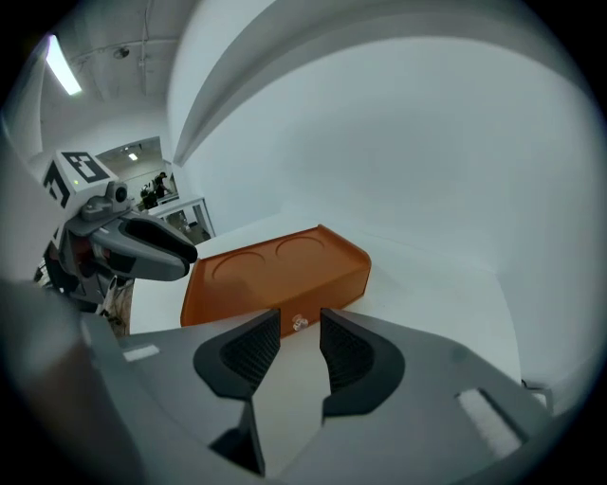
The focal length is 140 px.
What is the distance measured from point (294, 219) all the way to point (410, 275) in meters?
0.446

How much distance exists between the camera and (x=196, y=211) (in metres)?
1.884

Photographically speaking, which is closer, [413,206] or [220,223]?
[413,206]

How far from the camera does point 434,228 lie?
11.41 inches

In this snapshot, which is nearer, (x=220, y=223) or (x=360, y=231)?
(x=360, y=231)

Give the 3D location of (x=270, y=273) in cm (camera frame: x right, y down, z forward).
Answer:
(-4.5, 4.6, 19.3)

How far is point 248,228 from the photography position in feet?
1.730

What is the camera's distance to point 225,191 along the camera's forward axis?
1060 millimetres

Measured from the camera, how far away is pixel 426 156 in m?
0.242

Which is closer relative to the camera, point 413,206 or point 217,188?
point 413,206

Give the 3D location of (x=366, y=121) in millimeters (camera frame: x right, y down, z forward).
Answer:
(165, -311, 293)

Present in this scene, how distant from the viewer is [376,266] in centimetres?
29.1

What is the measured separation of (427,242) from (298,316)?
38.1cm

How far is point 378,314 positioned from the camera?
0.190 meters

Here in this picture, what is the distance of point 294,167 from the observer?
51.9 centimetres

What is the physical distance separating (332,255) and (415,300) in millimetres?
171

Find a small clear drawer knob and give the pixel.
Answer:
(301, 323)

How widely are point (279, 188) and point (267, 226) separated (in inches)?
8.29
